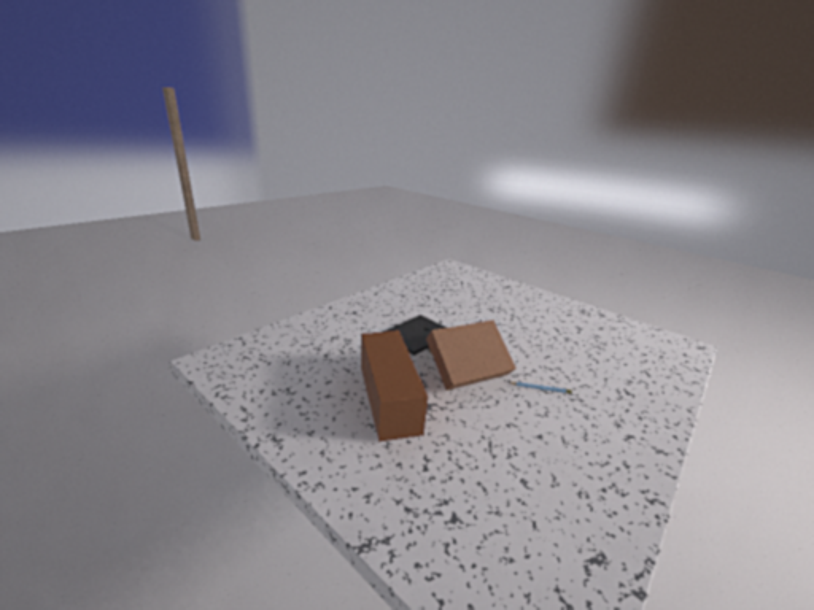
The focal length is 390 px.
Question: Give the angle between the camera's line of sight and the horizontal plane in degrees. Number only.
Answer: 26

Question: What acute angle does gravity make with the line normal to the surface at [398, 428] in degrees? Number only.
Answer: 90

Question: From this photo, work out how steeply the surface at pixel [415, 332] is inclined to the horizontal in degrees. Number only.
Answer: 1

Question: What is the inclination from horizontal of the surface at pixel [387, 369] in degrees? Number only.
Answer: 0

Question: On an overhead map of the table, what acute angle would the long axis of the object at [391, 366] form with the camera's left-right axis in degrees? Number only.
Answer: 76

